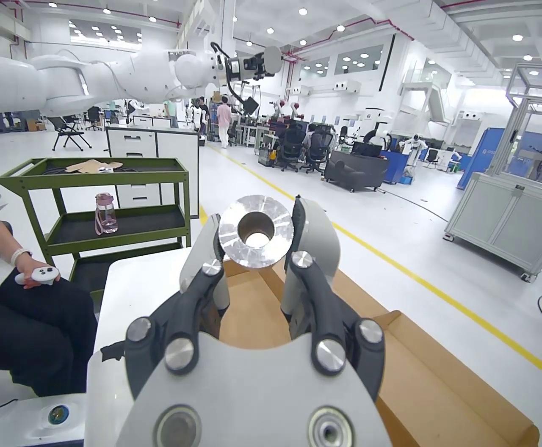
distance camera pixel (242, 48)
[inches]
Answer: 236.1
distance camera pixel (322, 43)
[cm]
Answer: 543.4
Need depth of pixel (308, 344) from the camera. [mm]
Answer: 61
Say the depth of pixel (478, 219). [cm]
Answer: 179.2
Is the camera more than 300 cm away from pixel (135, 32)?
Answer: Yes
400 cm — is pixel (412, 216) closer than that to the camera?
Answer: Yes
